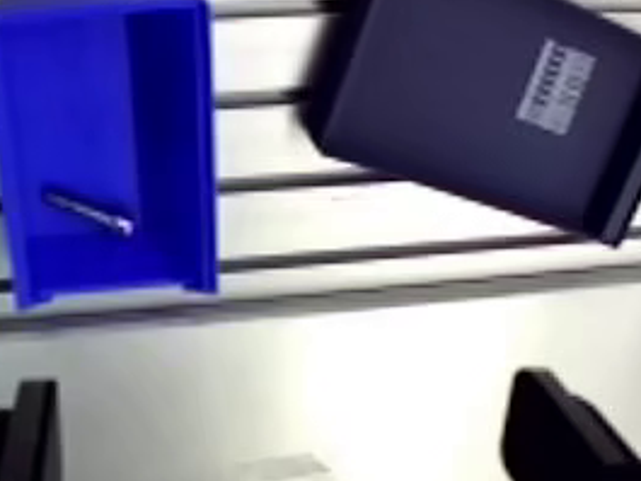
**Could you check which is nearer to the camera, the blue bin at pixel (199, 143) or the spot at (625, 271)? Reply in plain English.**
Should be the blue bin at pixel (199, 143).

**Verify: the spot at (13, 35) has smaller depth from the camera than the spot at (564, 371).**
yes

